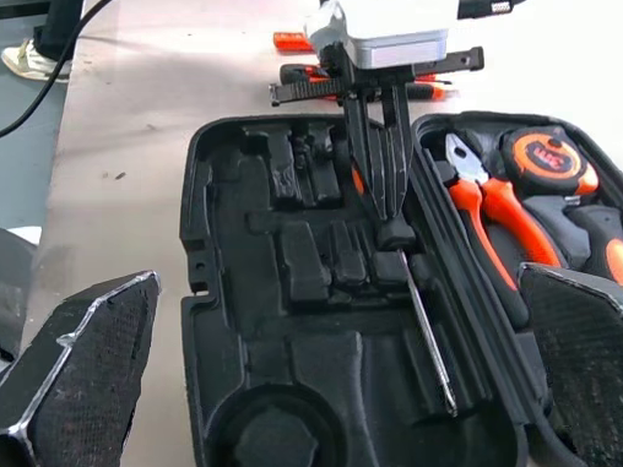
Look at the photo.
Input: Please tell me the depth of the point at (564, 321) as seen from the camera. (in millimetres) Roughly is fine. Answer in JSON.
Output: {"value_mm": 85}
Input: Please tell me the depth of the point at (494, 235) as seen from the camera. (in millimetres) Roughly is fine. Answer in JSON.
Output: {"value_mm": 287}
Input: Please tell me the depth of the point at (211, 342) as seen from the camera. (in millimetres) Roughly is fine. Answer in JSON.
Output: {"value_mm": 219}
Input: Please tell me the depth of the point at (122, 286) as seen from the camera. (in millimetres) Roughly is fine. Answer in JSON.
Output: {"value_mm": 84}
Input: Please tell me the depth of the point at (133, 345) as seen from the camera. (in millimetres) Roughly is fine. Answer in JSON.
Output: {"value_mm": 87}
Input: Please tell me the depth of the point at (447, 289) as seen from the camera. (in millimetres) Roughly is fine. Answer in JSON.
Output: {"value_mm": 255}
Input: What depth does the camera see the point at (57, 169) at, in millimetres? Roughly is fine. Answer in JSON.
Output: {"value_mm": 306}
